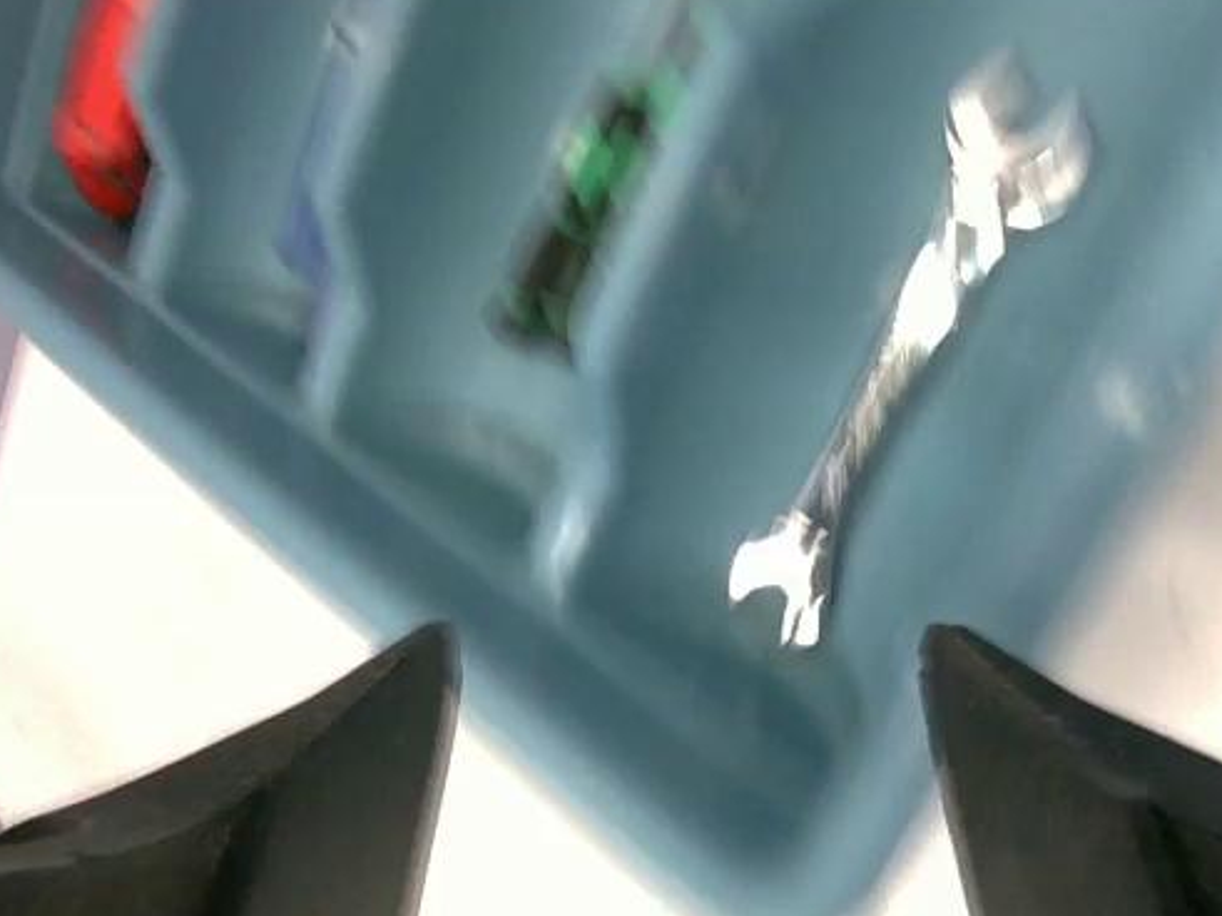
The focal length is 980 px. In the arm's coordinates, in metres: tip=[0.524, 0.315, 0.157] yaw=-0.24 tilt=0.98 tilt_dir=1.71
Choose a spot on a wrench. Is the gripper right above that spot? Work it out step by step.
Wrench: pixel (922, 314)
Where the gripper would land: (939, 591)
Error right in the picture ~ -0.006 m
Error up in the picture ~ 0.081 m
Picture right, in the arm's axes = (cos(yaw), sin(yaw)) = (cos(-0.24), sin(-0.24)) = (0.971, -0.238)
Picture up, in the arm's axes = (-sin(yaw), cos(yaw)) = (0.238, 0.971)
Move = error right * picture right + error up * picture up = -0.006 * (0.971, -0.238) + 0.081 * (0.238, 0.971) = (0.013, 0.080) m
Target = tip + move = (0.524, 0.315) + (0.013, 0.080) = (0.537, 0.395) m
Length of the move = sqrt(0.013**2 + 0.080**2) = 0.081 m
Lined up (within 0.02 m)? 0.081 >= 0.02, so no
